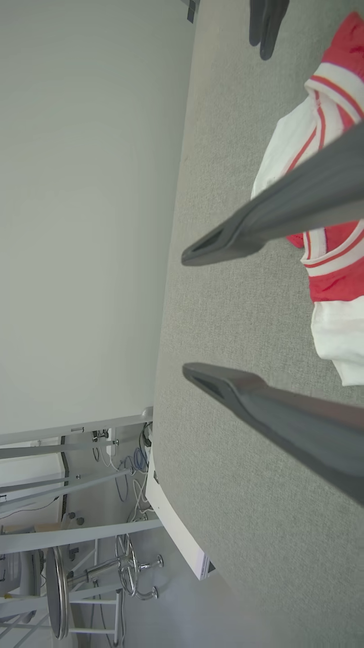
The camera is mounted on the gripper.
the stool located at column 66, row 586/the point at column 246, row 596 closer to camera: The point at column 246, row 596.
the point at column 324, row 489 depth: 21 cm.
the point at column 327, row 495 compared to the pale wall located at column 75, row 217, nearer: The point at column 327, row 495.
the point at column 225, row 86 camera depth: 35 cm.
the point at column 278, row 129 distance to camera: 25 cm.
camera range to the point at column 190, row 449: 38 cm.
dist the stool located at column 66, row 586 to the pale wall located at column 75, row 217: 133 cm.
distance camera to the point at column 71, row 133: 54 cm.
